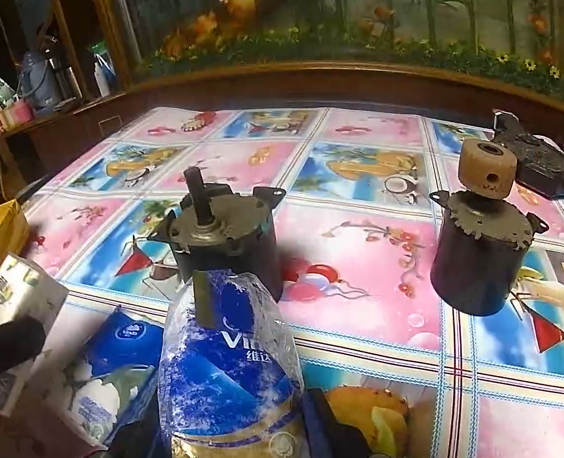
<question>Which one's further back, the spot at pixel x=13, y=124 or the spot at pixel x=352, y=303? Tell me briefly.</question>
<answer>Probably the spot at pixel x=13, y=124.</answer>
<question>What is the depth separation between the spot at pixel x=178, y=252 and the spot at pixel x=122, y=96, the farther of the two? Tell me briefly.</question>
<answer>Approximately 116.5 centimeters.</answer>
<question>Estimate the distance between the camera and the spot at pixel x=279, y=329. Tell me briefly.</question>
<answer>I'd say 12.3 centimeters.</answer>
